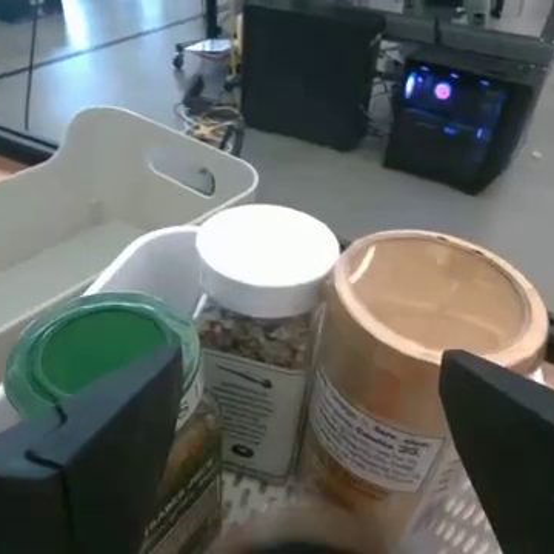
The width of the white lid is 0.040 meters.
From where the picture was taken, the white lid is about 0.155 meters away.
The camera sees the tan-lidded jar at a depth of 0.136 meters.
